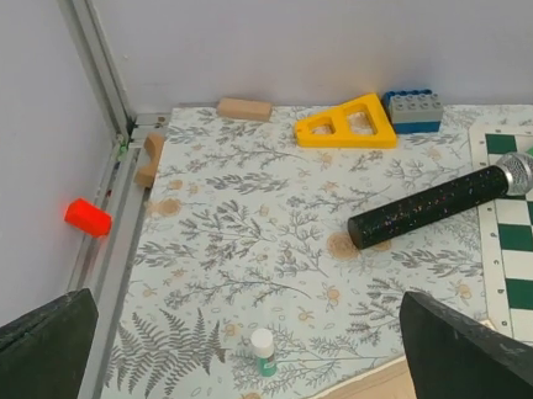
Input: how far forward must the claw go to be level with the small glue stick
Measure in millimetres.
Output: around 152mm
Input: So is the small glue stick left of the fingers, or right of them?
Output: right
